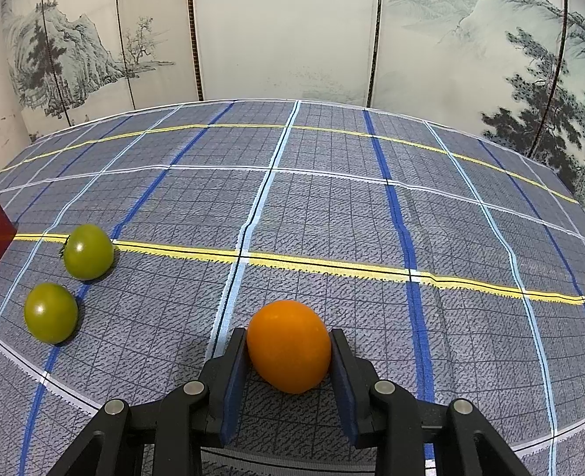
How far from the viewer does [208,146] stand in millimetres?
276

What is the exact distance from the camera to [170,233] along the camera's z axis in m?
0.18

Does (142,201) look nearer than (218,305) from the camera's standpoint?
No

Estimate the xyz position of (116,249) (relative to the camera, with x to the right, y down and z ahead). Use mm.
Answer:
(-128, 5, 166)

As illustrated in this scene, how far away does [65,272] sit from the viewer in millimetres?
150

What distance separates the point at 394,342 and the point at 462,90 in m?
0.72

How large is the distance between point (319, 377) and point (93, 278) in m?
0.16

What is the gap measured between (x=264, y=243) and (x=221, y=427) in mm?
122

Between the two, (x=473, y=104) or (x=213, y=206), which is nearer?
(x=213, y=206)

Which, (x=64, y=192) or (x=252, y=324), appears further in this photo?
(x=64, y=192)

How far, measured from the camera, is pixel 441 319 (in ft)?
0.43

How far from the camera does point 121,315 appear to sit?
0.424 feet

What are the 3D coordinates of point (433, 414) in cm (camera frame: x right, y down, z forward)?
(4.4, 5.2, 6.1)

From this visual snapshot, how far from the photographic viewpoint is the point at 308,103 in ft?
1.30

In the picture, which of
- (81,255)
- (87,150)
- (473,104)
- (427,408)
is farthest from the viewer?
(473,104)

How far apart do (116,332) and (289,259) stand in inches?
4.41

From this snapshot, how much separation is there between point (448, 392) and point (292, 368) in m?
0.08

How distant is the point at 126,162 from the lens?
0.872 feet

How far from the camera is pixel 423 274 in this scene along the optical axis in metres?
0.15

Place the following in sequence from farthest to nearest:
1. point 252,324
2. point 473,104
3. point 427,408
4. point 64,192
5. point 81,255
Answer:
point 473,104, point 64,192, point 81,255, point 252,324, point 427,408

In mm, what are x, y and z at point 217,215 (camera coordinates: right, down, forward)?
(-55, -17, 191)

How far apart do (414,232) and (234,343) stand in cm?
14.8

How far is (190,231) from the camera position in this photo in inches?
7.02
